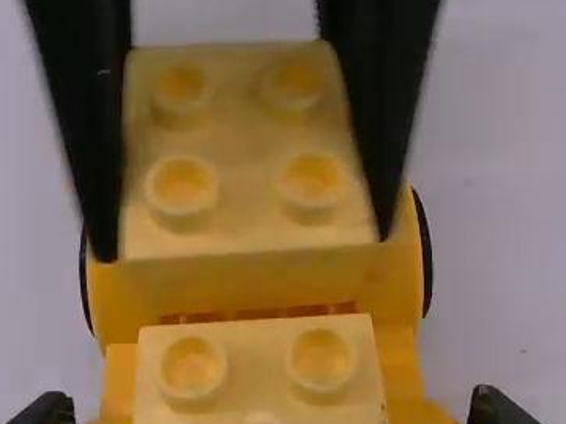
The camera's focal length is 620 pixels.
Guess how far the surface at (557, 420) is from the lens. Measure in cm.
Answer:
11.7 cm
The surface at (446, 185) to the surface at (498, 284), how far? Measure in cm.
Answer:
2.8 cm
distance camera the surface at (18, 109)
Measure in cm.
Answer:
16.5 cm
the surface at (498, 284) further than 20 cm from cam
Yes or no?
Answer:
No
What's the distance from my viewpoint to the surface at (85, 210)? Measure in cm.
Answer:
8.1 cm
which one closer to camera, the surface at (27, 385) or the surface at (446, 185)?
Answer:
The surface at (27, 385)
